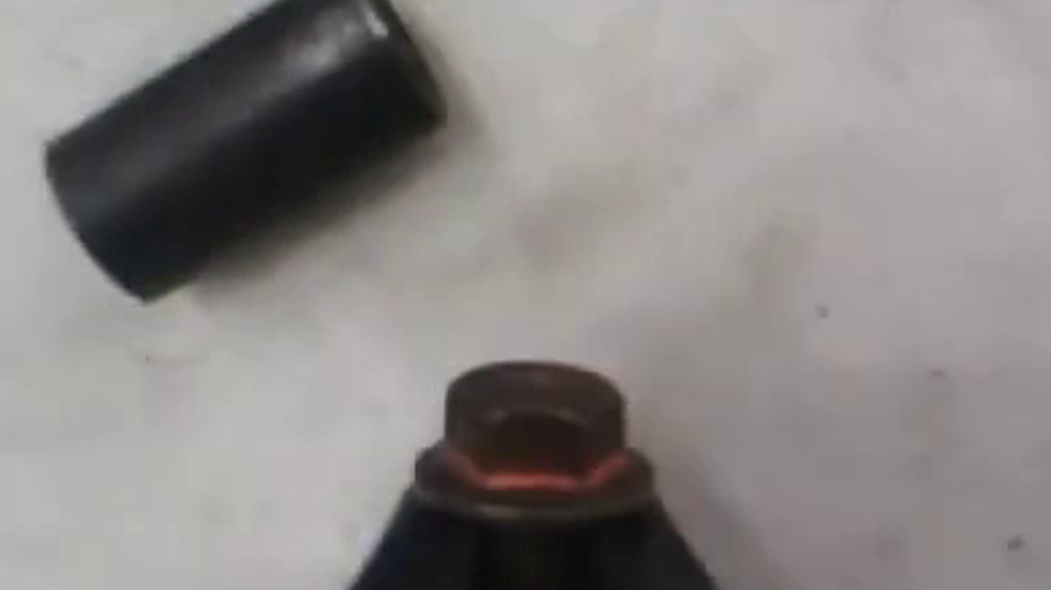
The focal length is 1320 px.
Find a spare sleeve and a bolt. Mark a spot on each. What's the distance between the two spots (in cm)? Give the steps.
Spare sleeve: at (243, 127), depth ≈ 12.7 cm
Bolt: at (537, 432), depth ≈ 10.6 cm
Offset across the image ≈ 3.8 cm
Depth offset = 12.7 - 10.6 = 2.1 cm
Total distance = √(offset across the image² + depth offset²) = √(3.8² + 2.1²) = 4.3 cm
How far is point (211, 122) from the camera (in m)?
0.13
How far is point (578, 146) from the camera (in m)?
0.14
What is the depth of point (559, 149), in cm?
14.0
